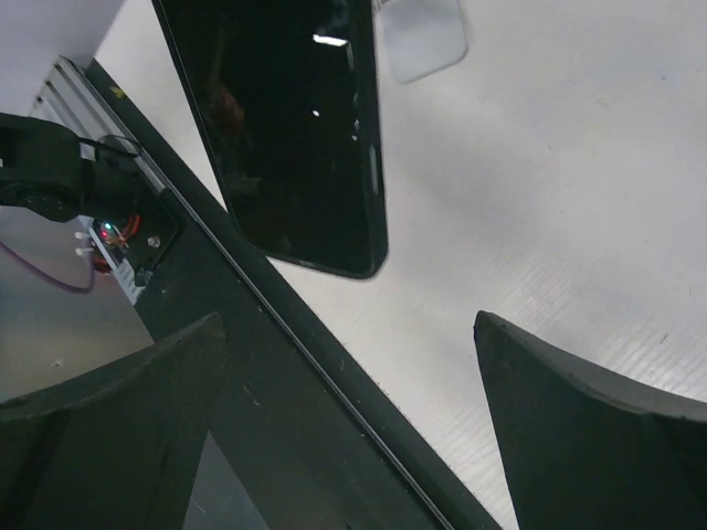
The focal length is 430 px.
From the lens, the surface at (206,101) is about 6.2 inches away.
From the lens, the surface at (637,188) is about 11.2 inches away.
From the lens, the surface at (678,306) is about 10.6 inches away.
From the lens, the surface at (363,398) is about 14.2 inches away.
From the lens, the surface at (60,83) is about 24.8 inches away.
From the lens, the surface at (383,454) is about 13.6 inches away.
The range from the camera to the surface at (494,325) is 5.1 inches.
